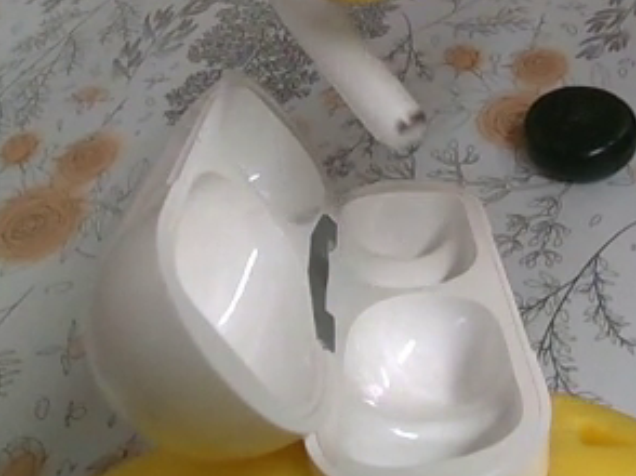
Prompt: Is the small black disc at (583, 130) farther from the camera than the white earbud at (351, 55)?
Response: Yes

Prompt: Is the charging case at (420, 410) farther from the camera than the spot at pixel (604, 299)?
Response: No

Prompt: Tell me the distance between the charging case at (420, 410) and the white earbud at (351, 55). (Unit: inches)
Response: Approximately 1.4 inches

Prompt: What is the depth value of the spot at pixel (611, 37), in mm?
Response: Approximately 405 millimeters

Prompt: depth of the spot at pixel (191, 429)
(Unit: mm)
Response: Approximately 66 millimeters

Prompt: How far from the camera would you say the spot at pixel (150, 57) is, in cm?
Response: Approximately 45.9 centimeters

